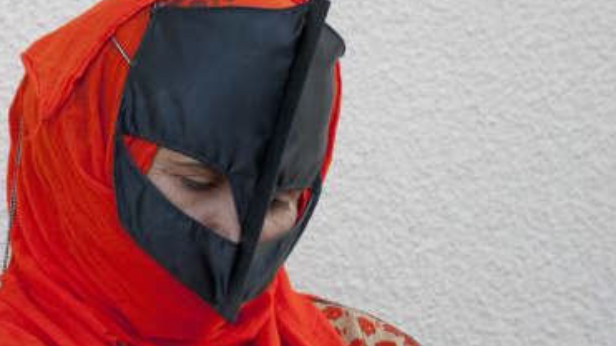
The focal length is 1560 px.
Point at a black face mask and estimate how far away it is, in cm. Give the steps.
Pixel: (229, 130)
Endpoints: (196, 293), (253, 10)
Size in the image = √((253 − 196)² + (293 − 10)²) = 289 px
True size ≈ 19.3 cm
Distance = focal length × true size / size in the image = 1560 × 19.3 / 289 = 104.2 cm
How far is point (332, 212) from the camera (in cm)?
153.8
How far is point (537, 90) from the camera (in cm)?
157.1
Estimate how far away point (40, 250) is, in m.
1.113
